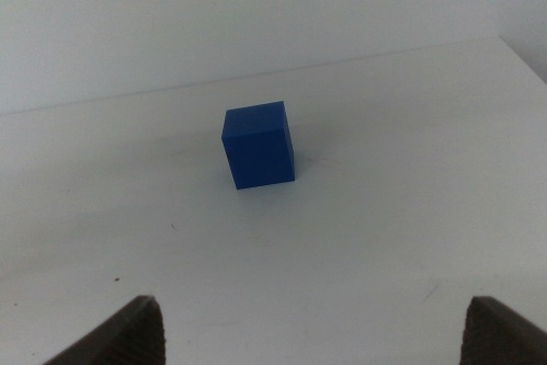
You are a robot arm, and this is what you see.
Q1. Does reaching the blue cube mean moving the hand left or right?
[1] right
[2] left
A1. [2] left

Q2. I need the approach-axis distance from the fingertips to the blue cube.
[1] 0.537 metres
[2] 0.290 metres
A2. [2] 0.290 metres

